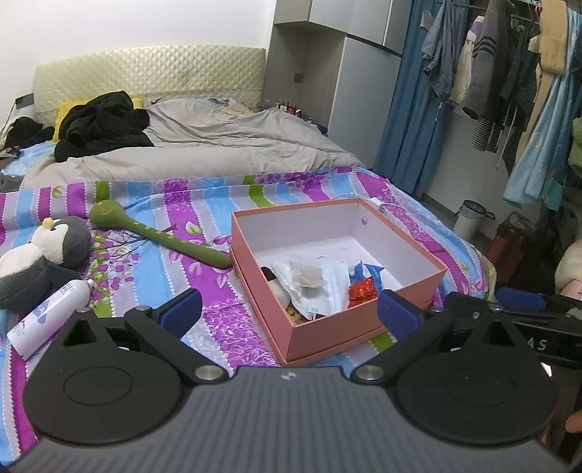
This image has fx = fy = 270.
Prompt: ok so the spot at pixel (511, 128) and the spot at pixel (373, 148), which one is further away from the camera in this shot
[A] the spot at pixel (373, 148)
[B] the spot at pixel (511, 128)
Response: A

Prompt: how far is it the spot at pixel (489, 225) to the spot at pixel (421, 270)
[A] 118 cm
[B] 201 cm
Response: B

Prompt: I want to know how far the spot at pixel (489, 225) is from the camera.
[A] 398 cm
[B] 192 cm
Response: B

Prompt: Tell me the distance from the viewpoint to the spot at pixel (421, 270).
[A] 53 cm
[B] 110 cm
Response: A

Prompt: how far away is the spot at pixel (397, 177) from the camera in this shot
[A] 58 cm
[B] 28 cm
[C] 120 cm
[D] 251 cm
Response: D

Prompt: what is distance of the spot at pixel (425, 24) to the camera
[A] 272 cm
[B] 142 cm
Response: B

